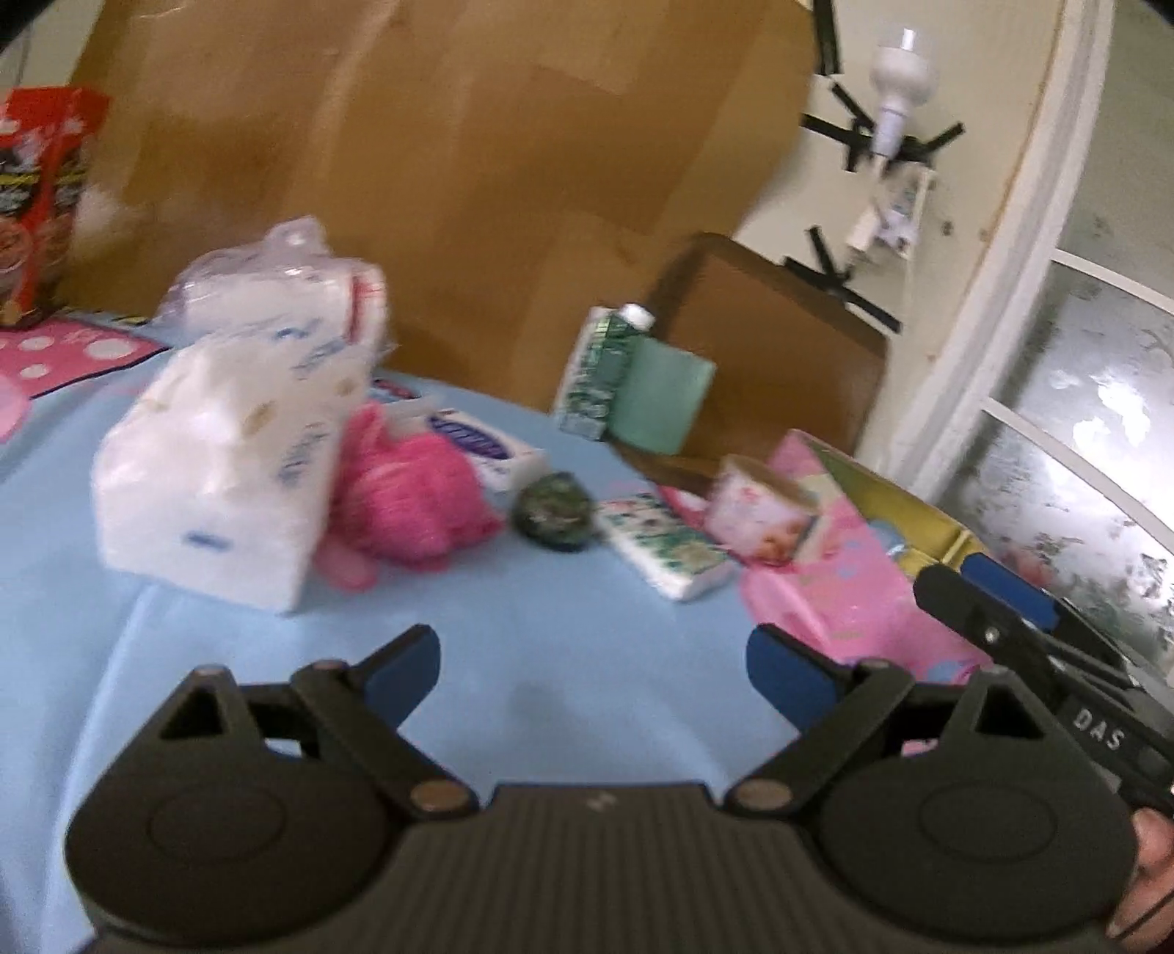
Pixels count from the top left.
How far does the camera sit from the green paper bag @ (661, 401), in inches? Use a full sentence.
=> The green paper bag @ (661, 401) appears at a camera distance of 19.7 in.
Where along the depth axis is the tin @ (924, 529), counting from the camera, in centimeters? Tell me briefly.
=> The camera is separated from the tin @ (924, 529) by 58.6 cm.
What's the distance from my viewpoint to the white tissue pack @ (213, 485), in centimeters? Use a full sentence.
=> From the lens, the white tissue pack @ (213, 485) is about 14.0 cm away.
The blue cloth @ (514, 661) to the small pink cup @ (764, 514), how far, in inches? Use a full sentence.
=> The blue cloth @ (514, 661) and the small pink cup @ (764, 514) sit about 9.3 in from each other.
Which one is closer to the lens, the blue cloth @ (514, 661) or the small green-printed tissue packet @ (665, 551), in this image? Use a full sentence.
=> Between the blue cloth @ (514, 661) and the small green-printed tissue packet @ (665, 551), the one closer to the camera is the blue cloth.
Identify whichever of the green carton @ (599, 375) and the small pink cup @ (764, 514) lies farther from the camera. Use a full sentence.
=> Of the pair the green carton @ (599, 375) and the small pink cup @ (764, 514), the one farther out is the green carton.
